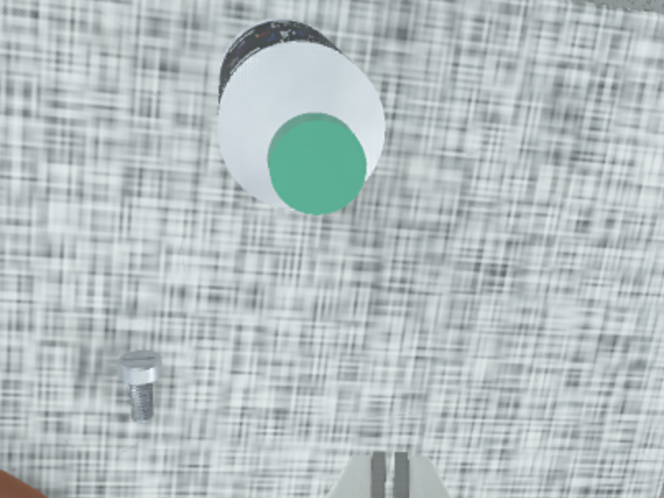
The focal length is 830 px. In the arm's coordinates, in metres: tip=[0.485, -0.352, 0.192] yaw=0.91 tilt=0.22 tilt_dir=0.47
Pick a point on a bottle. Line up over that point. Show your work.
Bottle: pixel (298, 97)
Going straight down, the gripper lands at: (290, 156)
Error right in the image ≈ 0.005 m
Error up in the image ≈ 0.013 m
Image right, in the arm's axes = (cos(yaw), sin(yaw)) = (cos(0.91), sin(0.91)) = (0.614, 0.790)
Image up, in the arm's axes = (-sin(yaw), cos(yaw)) = (-0.790, 0.614)
Move = error right · image right + error up · image up = 0.005 · (0.614, 0.790) + 0.013 · (-0.790, 0.614) = (-0.007, 0.012) m
Goal = tip + move = (0.485, -0.352) + (-0.007, 0.012) = (0.478, -0.340) m
Length of the move = √((-0.007)² + 0.012²) = 0.014 m
Lined up before the move (within 0.02 m)? 0.014 < 0.02, so yes
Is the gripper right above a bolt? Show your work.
Bolt: pixel (140, 380)
Going straight down, the gripper lands at: (290, 156)
Error right in the image ≈ -0.069 m
Error up in the image ≈ -0.155 m
Image right, in the arm's axes = (cos(yaw), sin(yaw)) = (cos(0.91), sin(0.91)) = (0.614, 0.790)
Image up, in the arm's axes = (-sin(yaw), cos(yaw)) = (-0.790, 0.614)
Move = error right · image right + error up · image up = -0.069 · (0.614, 0.790) + (-0.155) · (-0.790, 0.614) = (0.080, -0.150) m
Goal = tip + move = (0.485, -0.352) + (0.080, -0.150) = (0.565, -0.502) m
Length of the move = √(0.080² + (-0.150)²) = 0.170 m
Lined up (within 0.02 m)? 0.170 ≥ 0.02, so no
